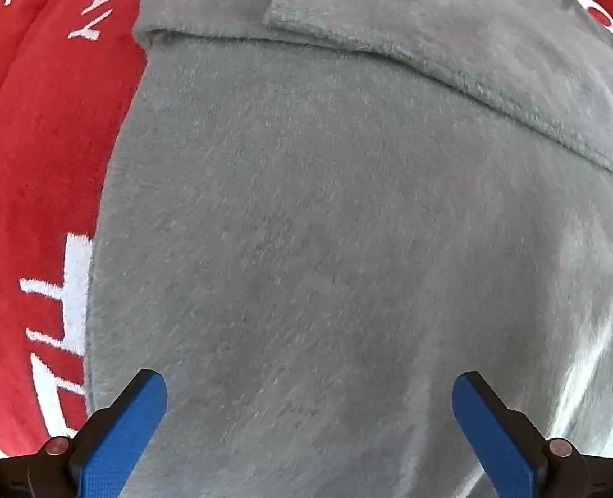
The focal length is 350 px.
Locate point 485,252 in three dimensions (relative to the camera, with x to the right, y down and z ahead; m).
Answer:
(0.082, 0.001, 0.144)

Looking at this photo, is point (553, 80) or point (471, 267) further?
point (553, 80)

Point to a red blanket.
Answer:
(8, 171)

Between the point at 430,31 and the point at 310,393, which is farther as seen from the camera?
the point at 430,31

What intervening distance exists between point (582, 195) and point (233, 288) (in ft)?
0.66

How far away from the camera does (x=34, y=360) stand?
0.15m

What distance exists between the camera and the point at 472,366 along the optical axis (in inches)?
5.54

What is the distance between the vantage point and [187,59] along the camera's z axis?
0.500 feet

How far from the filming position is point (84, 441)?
6.2 centimetres

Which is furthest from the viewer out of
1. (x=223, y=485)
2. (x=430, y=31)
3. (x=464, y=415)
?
(x=430, y=31)

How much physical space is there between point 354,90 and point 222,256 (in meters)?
0.10

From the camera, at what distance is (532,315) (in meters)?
0.14

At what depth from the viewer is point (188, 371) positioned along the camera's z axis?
0.14 m

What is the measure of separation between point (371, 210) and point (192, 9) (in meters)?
0.15

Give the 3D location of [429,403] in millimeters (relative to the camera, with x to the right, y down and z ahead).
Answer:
(57, 70, 140)

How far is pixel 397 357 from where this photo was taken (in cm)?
13.7

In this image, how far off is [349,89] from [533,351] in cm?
16.0

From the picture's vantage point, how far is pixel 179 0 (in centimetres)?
15.3
